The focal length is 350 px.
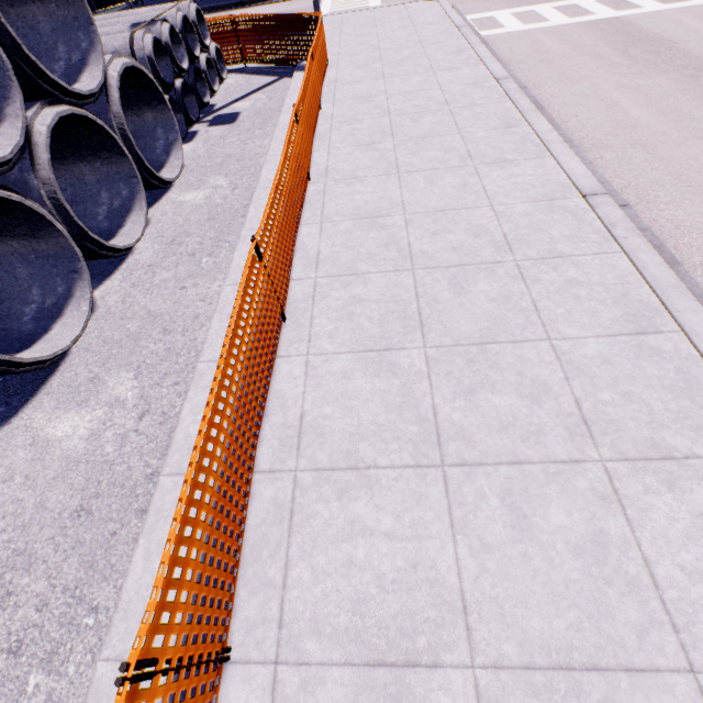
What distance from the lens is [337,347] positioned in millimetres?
3824

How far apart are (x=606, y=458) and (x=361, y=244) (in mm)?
3662

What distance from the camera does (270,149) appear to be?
23.4 ft

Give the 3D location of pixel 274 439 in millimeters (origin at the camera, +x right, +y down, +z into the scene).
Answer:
(-716, 818, 3250)

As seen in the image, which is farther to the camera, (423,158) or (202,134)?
(202,134)

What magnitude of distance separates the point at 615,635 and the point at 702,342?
9.03 feet

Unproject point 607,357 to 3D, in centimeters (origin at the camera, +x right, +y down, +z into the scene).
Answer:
(246, 6, 337)

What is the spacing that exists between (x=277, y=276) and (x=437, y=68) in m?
8.72

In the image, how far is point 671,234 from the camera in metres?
4.69

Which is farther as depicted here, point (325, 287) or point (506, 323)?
point (325, 287)

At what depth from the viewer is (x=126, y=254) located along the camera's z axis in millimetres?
5676

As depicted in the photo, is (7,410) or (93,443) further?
(7,410)

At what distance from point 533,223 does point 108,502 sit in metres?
5.82

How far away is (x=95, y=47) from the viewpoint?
208 inches

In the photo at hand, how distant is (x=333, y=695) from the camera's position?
217 cm

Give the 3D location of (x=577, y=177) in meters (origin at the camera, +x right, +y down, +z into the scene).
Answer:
(3.36, -2.59, 5.24)

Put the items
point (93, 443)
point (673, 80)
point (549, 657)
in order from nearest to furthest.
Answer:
point (549, 657), point (93, 443), point (673, 80)

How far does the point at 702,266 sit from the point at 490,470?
399 cm

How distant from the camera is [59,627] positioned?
2.67 m

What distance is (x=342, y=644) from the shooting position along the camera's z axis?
7.57ft

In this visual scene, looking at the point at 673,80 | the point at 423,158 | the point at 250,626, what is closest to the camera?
the point at 250,626

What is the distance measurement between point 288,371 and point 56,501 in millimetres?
2438

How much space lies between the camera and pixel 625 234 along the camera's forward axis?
4359 mm
